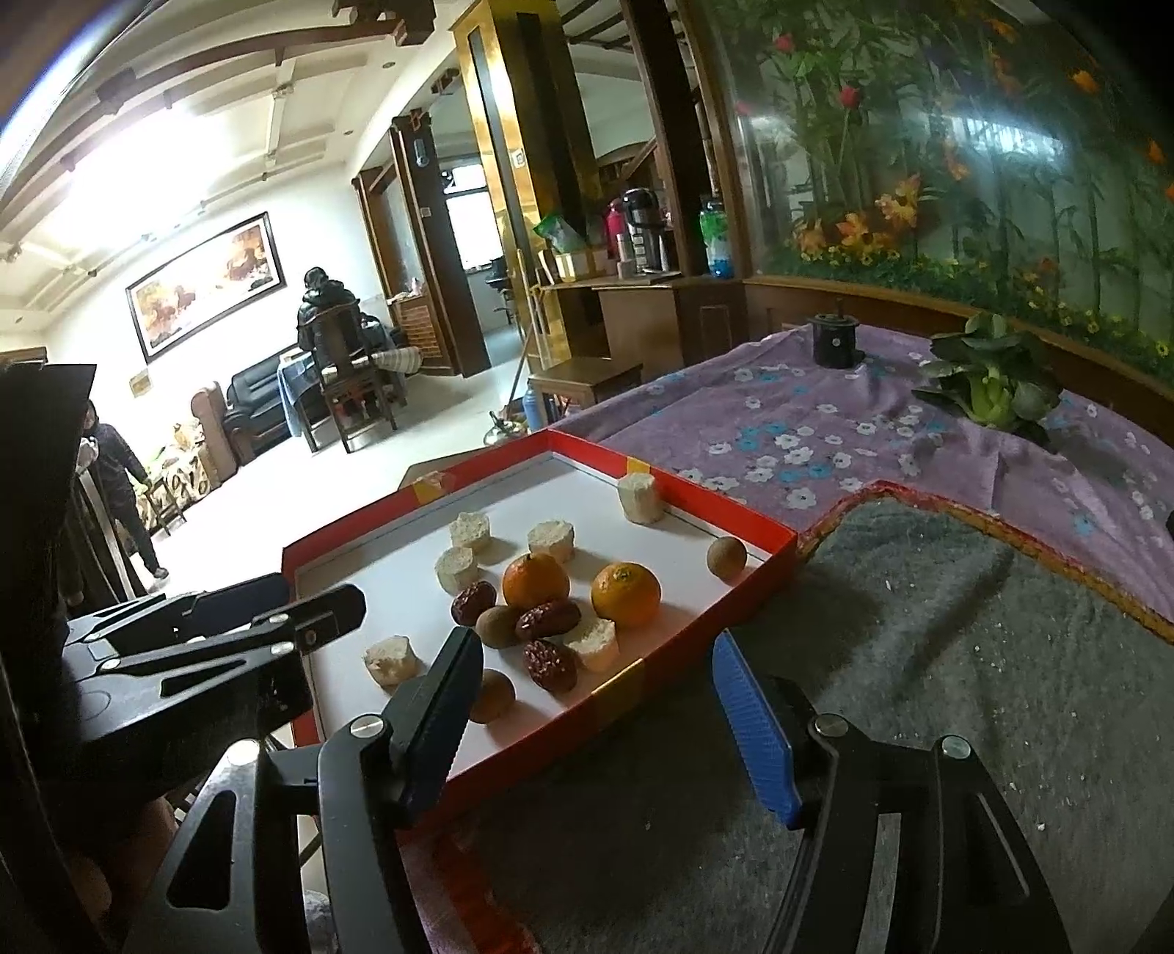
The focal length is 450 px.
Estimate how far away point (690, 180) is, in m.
1.305
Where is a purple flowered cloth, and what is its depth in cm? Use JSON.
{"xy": [780, 432], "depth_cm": 38.8}
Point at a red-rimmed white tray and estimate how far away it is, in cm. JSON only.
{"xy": [548, 475], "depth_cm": 38.3}
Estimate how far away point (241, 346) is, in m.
3.326
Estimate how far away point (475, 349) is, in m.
3.663
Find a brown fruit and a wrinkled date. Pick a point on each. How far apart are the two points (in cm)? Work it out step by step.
Brown fruit: pixel (548, 660), depth ≈ 19.6 cm
Wrinkled date: pixel (556, 617), depth ≈ 21.0 cm
Gap in the image plane ≈ 1.8 cm
Depth gap = 21.0 − 19.6 = 1.4 cm
Straight-line distance = √(gap in the image plane² + depth gap²) = √(1.8² + 1.4²) = 2.3 cm
